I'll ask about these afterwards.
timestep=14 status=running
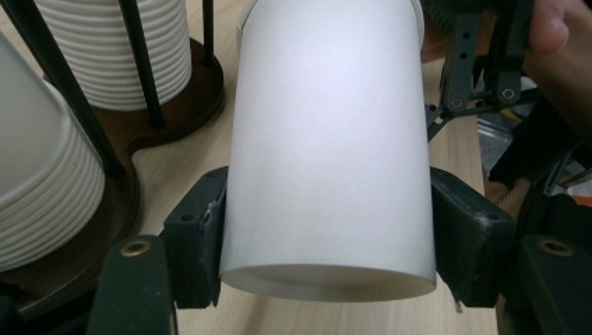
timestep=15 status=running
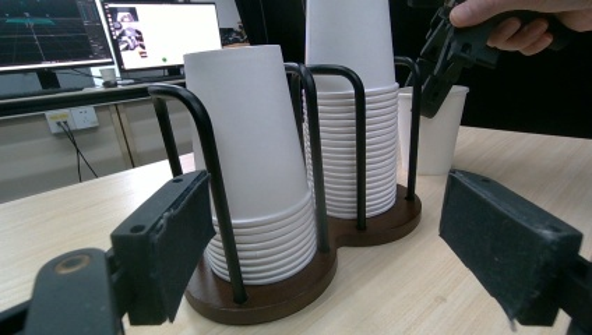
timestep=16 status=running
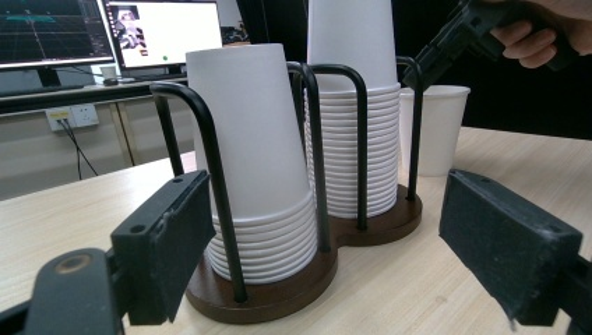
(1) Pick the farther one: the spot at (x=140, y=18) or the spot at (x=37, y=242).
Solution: the spot at (x=140, y=18)
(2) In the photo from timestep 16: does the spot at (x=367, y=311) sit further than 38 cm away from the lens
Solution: no
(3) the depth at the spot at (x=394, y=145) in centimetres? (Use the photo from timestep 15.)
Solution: roughly 23.6 cm
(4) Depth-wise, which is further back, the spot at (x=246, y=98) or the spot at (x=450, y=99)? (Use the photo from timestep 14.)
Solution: the spot at (x=450, y=99)
